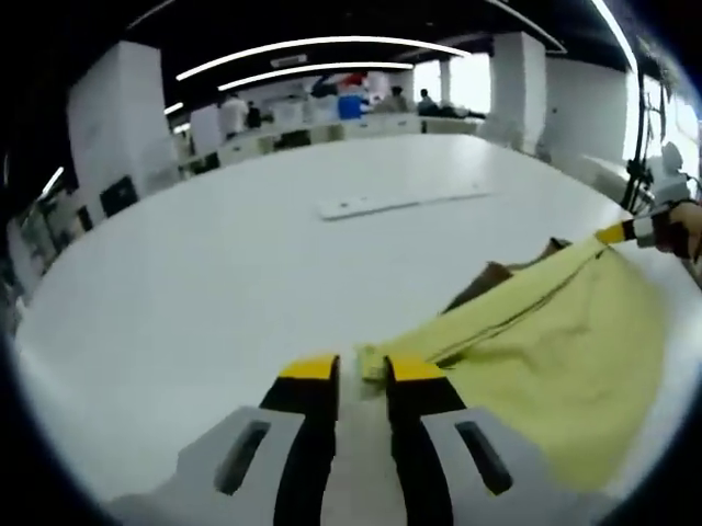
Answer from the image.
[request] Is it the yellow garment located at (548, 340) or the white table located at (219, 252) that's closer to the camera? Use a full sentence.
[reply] Of the yellow garment located at (548, 340) and the white table located at (219, 252), the lower depth value goes to the yellow garment.
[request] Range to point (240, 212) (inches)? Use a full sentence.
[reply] Point (240, 212) has a depth from the camera of 13.3 in.
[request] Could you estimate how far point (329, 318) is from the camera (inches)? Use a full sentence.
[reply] The camera is separated from point (329, 318) by 6.4 in.
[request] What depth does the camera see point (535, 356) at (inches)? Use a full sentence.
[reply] By my estimate, point (535, 356) is 4.2 in from the camera.
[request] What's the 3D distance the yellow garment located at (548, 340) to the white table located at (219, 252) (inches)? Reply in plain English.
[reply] Straight-line distance, the yellow garment located at (548, 340) to the white table located at (219, 252): 13.1 in.
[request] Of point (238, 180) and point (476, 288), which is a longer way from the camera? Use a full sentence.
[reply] Ranking point (238, 180) and point (476, 288) by depth, the farther comes out as point (238, 180).
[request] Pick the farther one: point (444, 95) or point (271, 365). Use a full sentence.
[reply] Seen from the camera, of point (444, 95) and point (271, 365) the further one is point (444, 95).
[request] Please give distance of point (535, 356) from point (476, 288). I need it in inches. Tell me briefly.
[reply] Straight-line distance, point (535, 356) to point (476, 288): 2.9 in.
